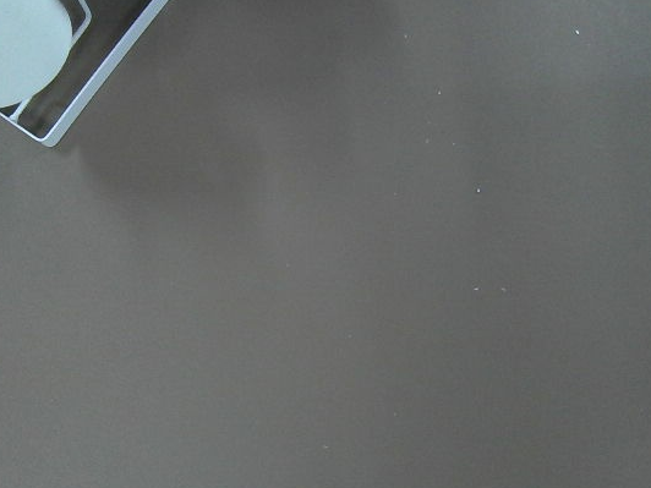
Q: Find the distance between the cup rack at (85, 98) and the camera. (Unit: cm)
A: Approximately 36.6 centimetres
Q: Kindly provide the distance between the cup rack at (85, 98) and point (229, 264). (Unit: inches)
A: Approximately 5.6 inches
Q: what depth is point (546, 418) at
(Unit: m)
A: Approximately 0.366 metres
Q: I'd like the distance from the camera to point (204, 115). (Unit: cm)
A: Approximately 37.5 centimetres
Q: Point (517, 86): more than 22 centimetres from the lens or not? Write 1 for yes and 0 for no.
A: 1
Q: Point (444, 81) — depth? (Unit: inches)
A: Approximately 15.2 inches
